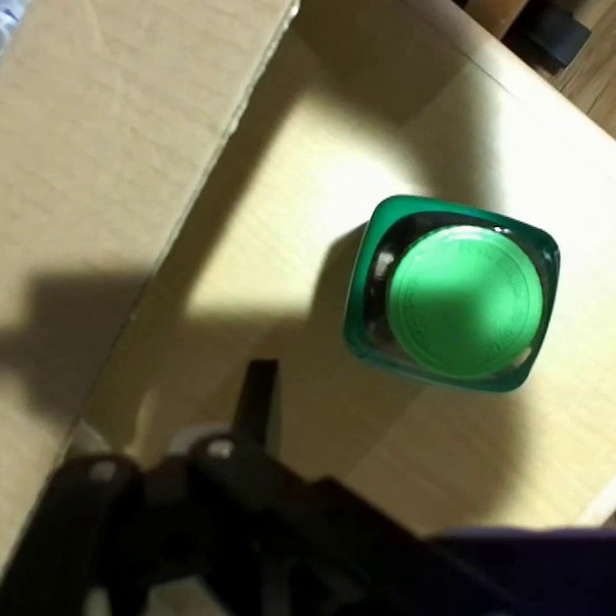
width of the bright green lid at [465, 294] (mm)? Digits only.
57
